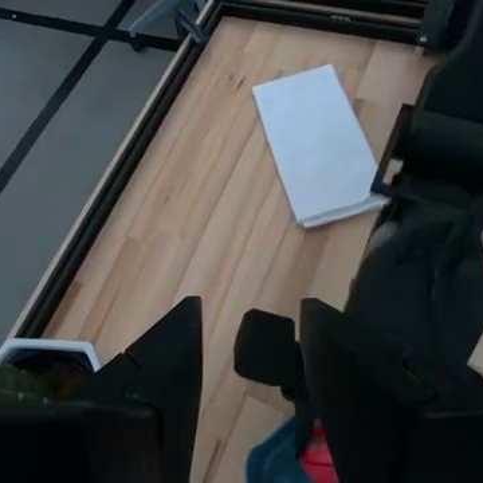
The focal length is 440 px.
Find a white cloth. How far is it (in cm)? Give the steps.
Pixel: (314, 134)
Endpoints: (275, 160), (362, 131)
Size in pixels = √((362 − 275)² + (160 − 131)²) = 92 px
True size ≈ 11.8 cm
Depth = focal length × true size ÷ size in pixels = 440 × 11.8 ÷ 92 = 56.4 cm
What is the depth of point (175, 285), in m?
0.516
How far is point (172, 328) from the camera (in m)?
0.087
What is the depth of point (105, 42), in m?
2.019
